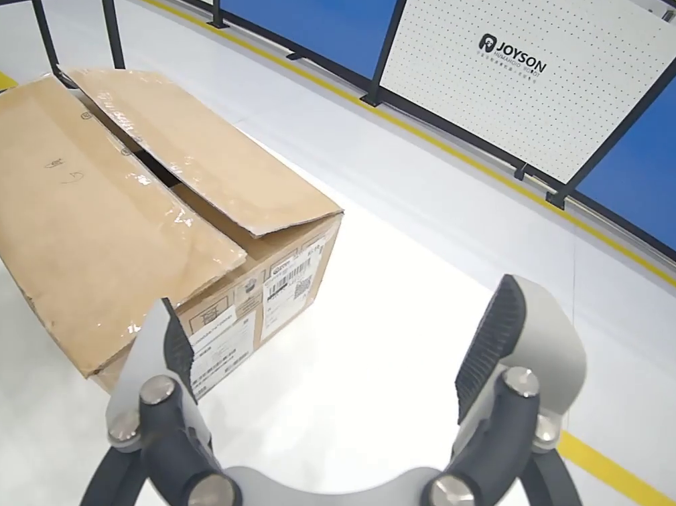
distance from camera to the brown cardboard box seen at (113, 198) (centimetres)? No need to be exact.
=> Roughly 25 cm from the viewpoint.
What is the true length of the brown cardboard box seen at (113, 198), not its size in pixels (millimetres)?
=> About 361 mm, I think.
